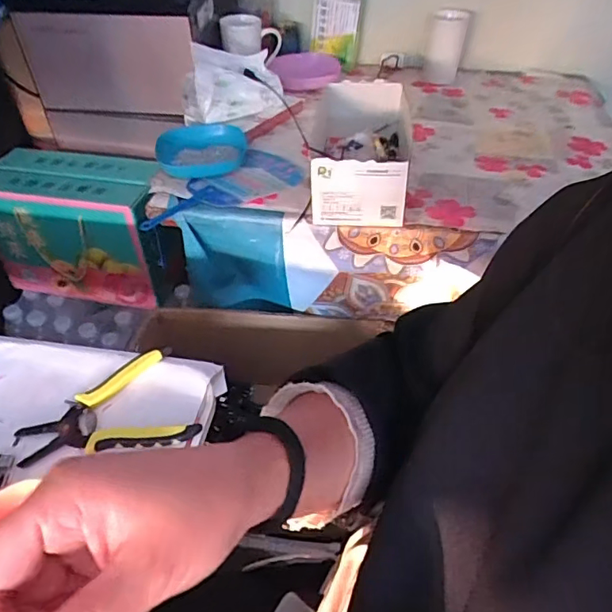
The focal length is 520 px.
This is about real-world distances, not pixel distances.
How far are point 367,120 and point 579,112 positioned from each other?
384 millimetres

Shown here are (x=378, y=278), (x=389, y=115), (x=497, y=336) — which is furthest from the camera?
(x=389, y=115)

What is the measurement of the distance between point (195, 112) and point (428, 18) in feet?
1.635

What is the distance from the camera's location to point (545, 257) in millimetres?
257

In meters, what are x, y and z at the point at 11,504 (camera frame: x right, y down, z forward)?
(-0.237, 0.160, 0.416)

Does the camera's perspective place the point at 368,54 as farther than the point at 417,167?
Yes

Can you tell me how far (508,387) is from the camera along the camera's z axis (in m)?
0.252

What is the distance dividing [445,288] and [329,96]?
1.125 feet

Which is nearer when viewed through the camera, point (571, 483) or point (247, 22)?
point (571, 483)

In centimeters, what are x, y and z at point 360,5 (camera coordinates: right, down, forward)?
(10.0, -55.6, 95.6)

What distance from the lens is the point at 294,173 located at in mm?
777

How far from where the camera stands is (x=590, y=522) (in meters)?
0.202

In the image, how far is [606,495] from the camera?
0.202 metres

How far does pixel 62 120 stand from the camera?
0.960m

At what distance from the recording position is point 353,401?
32.2 centimetres

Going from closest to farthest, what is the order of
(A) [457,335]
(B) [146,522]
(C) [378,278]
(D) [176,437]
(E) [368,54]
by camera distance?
(B) [146,522]
(A) [457,335]
(D) [176,437]
(C) [378,278]
(E) [368,54]

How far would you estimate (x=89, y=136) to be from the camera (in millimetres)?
974

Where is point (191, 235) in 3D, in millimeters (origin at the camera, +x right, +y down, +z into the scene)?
(-165, -102, 747)

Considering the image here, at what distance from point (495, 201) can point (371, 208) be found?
0.603 ft

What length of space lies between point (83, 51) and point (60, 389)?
591mm

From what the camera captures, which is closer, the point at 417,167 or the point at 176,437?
the point at 176,437

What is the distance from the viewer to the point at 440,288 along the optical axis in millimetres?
750

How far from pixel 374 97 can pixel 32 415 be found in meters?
0.650
